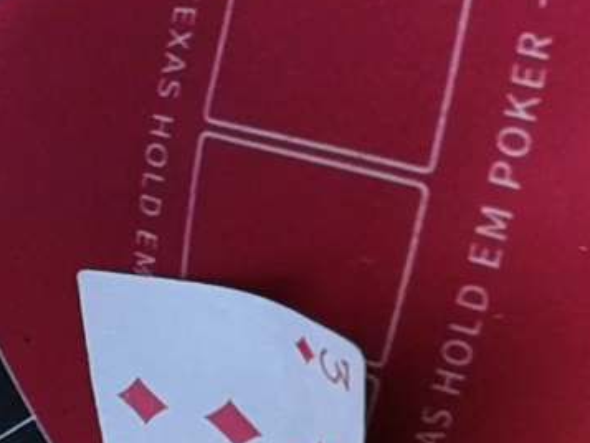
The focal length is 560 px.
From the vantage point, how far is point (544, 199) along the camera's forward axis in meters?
0.09

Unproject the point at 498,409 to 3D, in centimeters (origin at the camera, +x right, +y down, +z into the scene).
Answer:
(3.7, 3.4, 9.4)

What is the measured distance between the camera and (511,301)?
91 millimetres

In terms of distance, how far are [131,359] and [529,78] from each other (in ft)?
0.34

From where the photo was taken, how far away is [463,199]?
92mm

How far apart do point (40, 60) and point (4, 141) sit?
0.081 ft

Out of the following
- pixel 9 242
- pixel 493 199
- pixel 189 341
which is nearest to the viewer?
pixel 493 199

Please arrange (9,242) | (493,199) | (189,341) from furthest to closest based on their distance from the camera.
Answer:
(9,242)
(189,341)
(493,199)

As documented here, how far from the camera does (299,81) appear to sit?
10.0cm

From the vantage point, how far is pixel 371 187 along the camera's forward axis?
9.8 cm

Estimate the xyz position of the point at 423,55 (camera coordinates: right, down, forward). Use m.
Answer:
(0.022, -0.028, 0.091)

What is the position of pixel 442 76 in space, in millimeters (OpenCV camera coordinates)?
(24, -24, 90)

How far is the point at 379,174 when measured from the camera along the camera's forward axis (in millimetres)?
97

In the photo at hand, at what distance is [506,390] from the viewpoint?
3.67 inches

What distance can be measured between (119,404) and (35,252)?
1.72 inches

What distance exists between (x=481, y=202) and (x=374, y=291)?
25mm

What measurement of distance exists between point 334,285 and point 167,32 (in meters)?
0.06

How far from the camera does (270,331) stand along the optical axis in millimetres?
107

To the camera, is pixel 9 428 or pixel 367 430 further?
pixel 9 428

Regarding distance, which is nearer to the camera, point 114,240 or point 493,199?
point 493,199

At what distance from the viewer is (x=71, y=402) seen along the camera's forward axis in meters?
0.14
